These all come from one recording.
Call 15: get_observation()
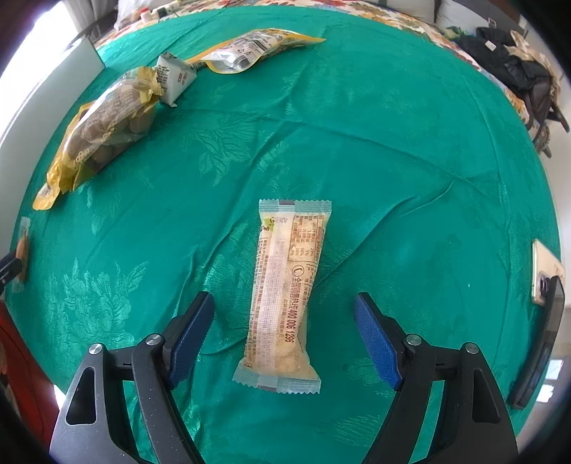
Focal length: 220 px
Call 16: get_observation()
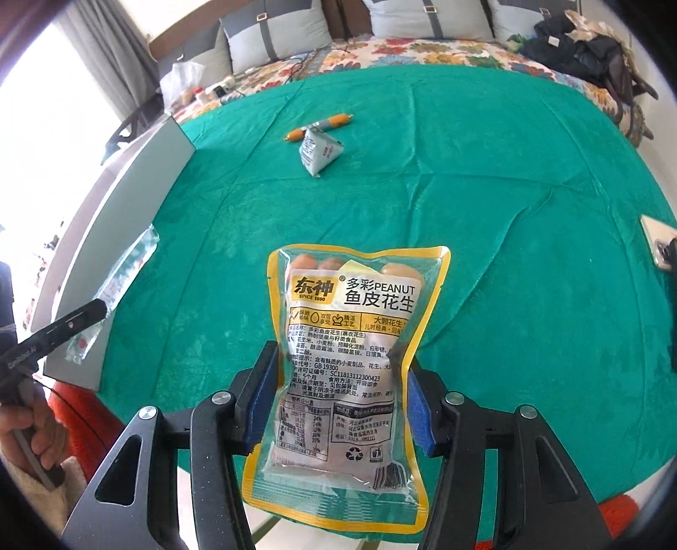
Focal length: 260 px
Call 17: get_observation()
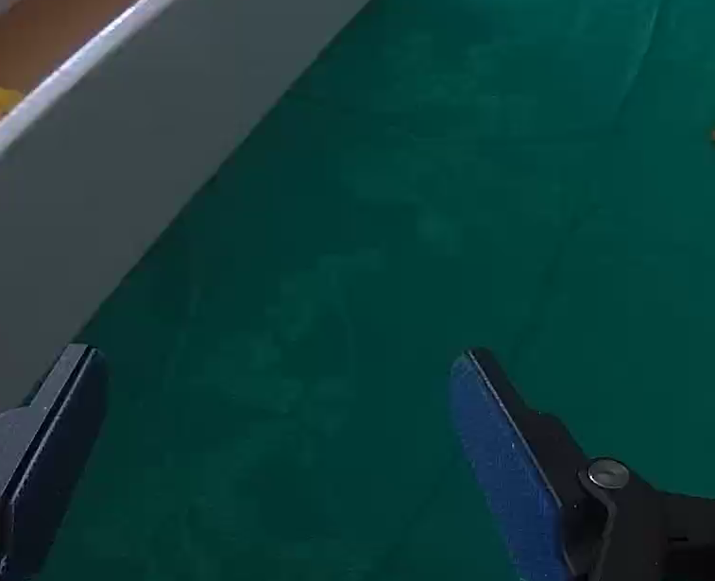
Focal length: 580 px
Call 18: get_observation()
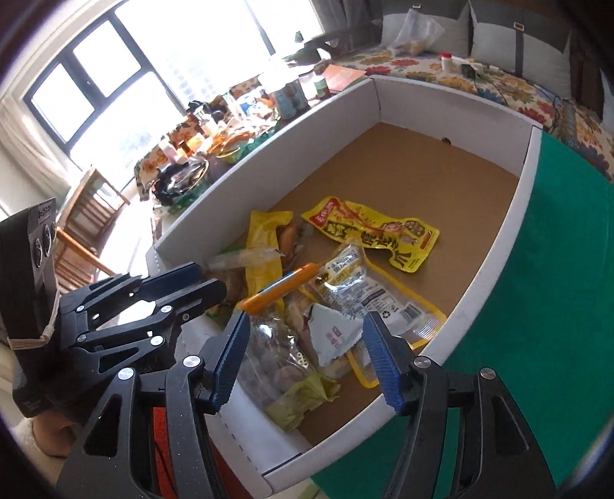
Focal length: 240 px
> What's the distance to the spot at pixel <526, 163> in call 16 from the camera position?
21.2 cm
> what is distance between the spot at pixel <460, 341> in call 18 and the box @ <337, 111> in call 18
37.3 cm
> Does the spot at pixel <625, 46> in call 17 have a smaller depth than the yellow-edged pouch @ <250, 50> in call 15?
nope
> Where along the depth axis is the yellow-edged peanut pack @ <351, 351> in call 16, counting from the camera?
9.8 cm
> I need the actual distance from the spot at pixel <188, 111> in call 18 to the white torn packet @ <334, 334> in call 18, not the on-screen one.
136.7 cm
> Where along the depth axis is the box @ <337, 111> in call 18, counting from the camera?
34.2 cm
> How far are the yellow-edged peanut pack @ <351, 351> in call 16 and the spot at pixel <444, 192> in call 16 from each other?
19.2 cm
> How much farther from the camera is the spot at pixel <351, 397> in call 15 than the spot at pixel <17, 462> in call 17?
3.2 cm
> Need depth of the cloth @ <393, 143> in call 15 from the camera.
15.0 cm
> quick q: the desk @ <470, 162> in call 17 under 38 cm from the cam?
yep
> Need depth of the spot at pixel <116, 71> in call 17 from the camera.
19.7 cm
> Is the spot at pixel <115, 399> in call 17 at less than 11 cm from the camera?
nope
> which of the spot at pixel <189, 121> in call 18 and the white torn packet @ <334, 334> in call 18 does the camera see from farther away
the spot at pixel <189, 121> in call 18
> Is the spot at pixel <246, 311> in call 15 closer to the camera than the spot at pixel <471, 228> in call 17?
yep
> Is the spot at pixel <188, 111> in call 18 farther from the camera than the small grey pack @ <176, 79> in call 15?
yep
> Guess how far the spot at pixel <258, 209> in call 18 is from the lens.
36.2 cm
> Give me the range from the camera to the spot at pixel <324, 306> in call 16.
11.0 cm
